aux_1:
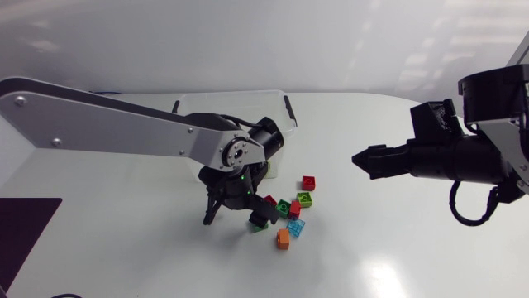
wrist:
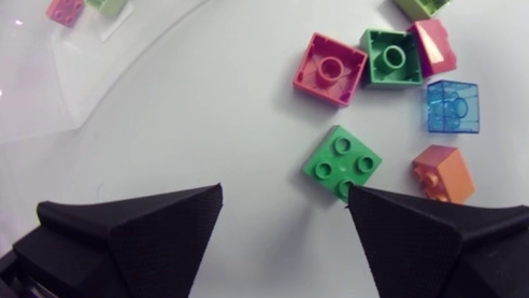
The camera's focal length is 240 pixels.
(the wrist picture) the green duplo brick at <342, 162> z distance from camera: 12.4 centimeters
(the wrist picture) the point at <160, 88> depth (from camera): 15.5 centimeters
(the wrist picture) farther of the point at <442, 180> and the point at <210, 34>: the point at <210, 34>
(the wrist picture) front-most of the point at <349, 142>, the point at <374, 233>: the point at <374, 233>
